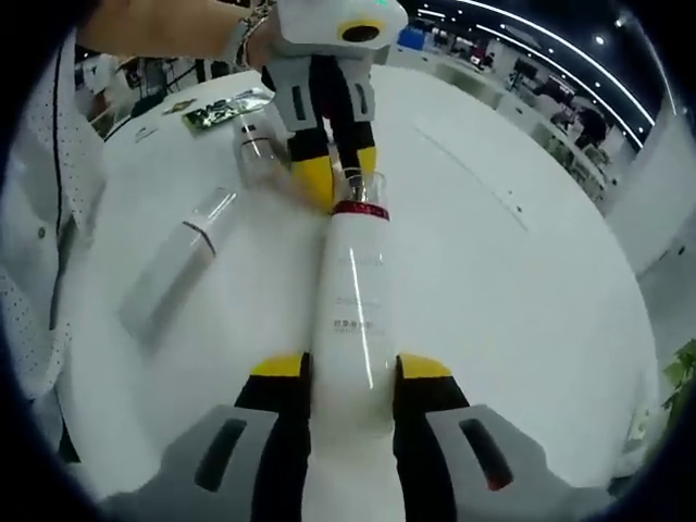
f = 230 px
Operator: Tell me how far into the scene the white bottle at [353, 299] sits, measured from the camera. Use meters. Answer in a sentence.
Robot: The z-distance from the camera to the white bottle at [353, 299] is 0.111 metres.
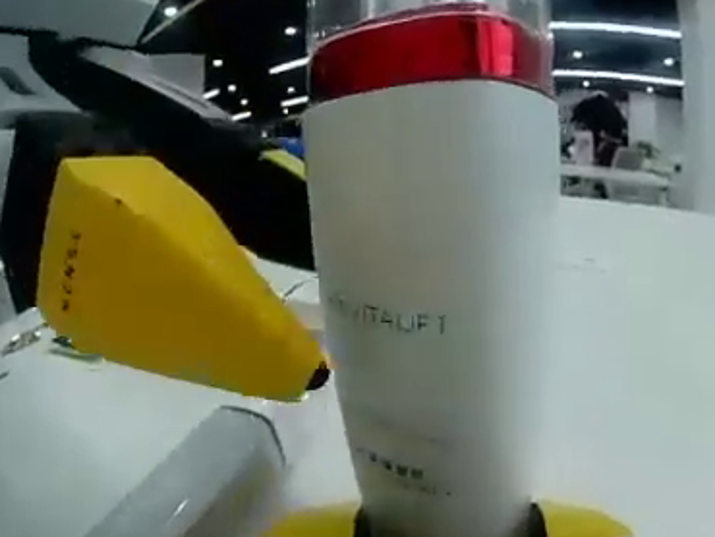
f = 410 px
Operator: Tell me how far into the scene the surface at [429, 28] sits, measured from the camera. Use meters. Answer in a sentence.
Robot: The z-distance from the camera to the surface at [429, 28] is 0.053 metres.
